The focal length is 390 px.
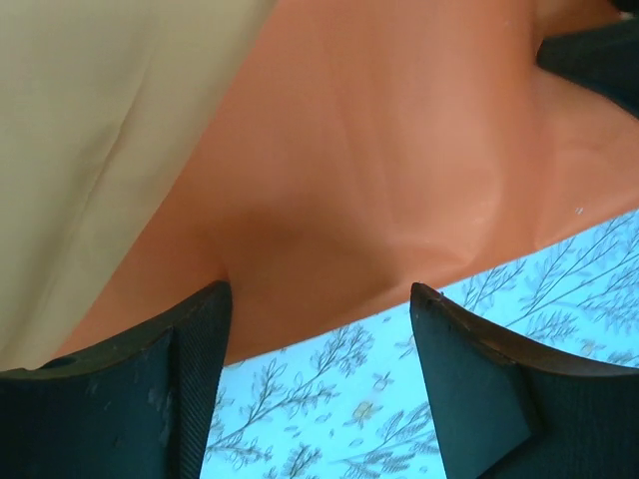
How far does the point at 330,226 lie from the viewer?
159mm

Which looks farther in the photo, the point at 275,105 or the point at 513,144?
the point at 513,144

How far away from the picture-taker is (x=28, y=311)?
13.6cm

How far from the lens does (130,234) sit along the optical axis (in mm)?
140

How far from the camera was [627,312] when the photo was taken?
216 mm

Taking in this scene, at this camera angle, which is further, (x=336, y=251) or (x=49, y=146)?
(x=336, y=251)

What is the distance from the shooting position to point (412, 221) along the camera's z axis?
6.63 inches

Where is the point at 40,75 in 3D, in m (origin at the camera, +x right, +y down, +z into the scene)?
(-0.088, -0.053, 0.123)

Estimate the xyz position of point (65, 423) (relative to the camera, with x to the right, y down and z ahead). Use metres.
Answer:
(-0.036, 0.027, 0.056)

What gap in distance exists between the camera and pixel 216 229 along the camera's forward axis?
0.484 feet

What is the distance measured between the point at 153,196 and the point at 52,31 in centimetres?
5.8

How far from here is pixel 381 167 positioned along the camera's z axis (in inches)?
6.28

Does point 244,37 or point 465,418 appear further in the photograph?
point 244,37

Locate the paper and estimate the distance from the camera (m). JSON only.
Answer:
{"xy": [380, 180], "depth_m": 0.161}

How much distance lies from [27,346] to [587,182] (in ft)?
0.822

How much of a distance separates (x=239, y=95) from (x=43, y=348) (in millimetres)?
116

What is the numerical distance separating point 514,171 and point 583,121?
43mm

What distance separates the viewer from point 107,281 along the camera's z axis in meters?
0.141
